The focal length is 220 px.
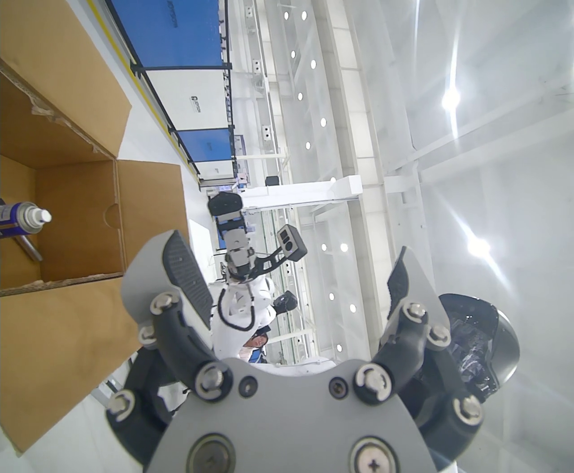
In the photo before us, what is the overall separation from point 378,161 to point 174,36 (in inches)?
181.68

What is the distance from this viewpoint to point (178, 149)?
12.880 feet

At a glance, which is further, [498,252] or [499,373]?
[498,252]

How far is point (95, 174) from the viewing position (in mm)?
393

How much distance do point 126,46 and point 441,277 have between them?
6138 mm

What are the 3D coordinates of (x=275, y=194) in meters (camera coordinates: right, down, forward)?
(-0.459, -1.108, 5.692)

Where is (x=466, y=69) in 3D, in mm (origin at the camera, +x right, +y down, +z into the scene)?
(2857, -2768, 3240)

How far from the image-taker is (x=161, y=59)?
2.240 meters

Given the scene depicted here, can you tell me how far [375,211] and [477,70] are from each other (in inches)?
123.07

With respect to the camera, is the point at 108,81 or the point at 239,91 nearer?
the point at 108,81

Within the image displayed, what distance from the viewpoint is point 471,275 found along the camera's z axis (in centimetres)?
383.5

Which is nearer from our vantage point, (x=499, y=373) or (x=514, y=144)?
(x=499, y=373)

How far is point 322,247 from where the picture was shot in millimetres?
7056

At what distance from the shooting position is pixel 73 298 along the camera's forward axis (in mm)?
241

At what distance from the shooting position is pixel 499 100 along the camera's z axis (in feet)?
9.681

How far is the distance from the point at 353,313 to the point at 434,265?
2.680 meters

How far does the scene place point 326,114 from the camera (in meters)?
5.842
